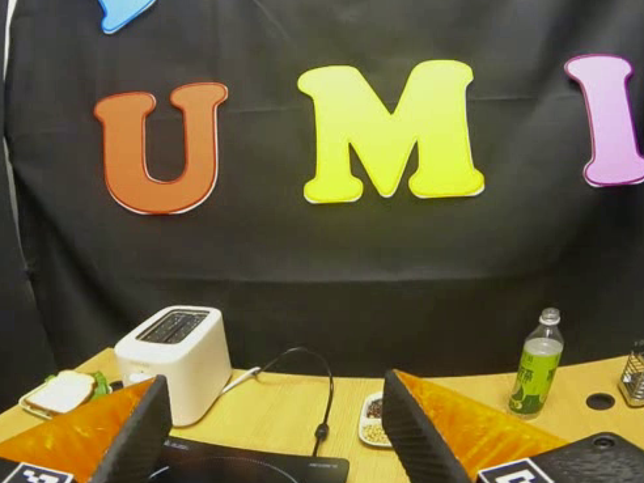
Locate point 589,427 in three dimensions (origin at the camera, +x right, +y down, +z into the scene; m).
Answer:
(0.398, 0.319, 0.465)

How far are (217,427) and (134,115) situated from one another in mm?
680

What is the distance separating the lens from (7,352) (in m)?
0.745

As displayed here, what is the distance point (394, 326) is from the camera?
0.779 metres

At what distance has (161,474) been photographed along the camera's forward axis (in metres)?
0.405

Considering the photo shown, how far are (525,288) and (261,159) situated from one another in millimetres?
573

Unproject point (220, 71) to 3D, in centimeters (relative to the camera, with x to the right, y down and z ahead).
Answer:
(-19.0, -36.7, 71.9)

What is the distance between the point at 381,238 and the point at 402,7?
0.489 metres

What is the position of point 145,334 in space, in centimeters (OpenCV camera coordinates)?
(-26.4, 16.7, 58.7)

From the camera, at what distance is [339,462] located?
0.453m

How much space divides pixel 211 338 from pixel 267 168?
0.357m

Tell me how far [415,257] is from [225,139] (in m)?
0.430

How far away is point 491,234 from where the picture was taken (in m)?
0.719

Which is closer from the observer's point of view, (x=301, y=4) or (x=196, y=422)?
(x=196, y=422)

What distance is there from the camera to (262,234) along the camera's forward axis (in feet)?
2.554

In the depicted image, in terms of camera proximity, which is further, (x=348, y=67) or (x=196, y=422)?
(x=348, y=67)

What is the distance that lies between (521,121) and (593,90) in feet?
0.573

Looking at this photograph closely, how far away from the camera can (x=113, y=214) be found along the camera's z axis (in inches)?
31.54

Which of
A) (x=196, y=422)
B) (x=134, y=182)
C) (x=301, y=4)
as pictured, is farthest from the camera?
(x=134, y=182)

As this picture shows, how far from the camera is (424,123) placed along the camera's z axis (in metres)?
0.695

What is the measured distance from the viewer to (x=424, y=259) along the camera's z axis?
74.5cm

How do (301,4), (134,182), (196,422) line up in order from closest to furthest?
(196,422) < (301,4) < (134,182)

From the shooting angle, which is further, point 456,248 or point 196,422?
point 456,248
